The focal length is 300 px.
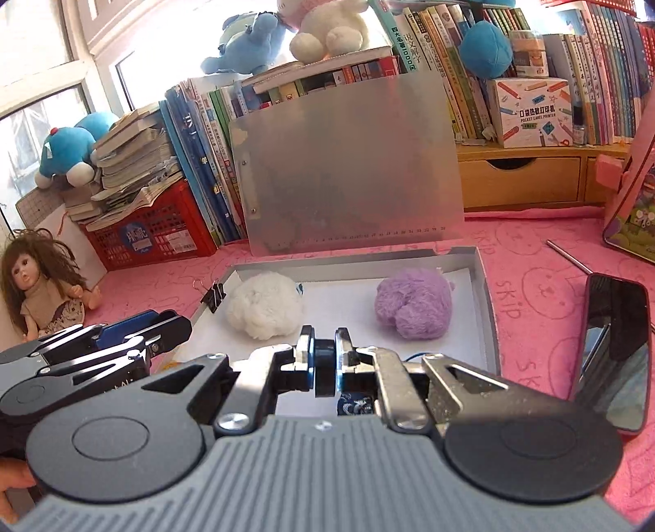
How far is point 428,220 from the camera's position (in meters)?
0.38

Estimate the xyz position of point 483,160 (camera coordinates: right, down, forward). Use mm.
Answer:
(214, -134, 355)

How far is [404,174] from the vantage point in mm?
370

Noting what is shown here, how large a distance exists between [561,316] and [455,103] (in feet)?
1.07

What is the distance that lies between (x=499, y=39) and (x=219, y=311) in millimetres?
497

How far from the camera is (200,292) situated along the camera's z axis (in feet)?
1.39

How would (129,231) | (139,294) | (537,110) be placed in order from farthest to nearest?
(129,231), (139,294), (537,110)

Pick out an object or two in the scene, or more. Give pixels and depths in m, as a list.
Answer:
- white fluffy ball (266,307): 0.297 m
- purple fluffy ball (414,307): 0.249 m
- open grey box (481,286): 0.252 m

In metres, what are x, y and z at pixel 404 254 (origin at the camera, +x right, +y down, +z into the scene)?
(0.085, -0.006, 0.316)

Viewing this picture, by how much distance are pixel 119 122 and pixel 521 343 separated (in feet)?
2.15

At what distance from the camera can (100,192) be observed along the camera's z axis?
0.49 metres

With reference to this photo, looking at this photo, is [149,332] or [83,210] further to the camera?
[83,210]

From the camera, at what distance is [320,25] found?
357mm

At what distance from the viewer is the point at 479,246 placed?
0.34 meters

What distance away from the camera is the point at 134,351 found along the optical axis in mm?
135

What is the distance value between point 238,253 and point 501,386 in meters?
0.47

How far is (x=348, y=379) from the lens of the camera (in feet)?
0.31

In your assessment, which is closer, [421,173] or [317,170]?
[421,173]
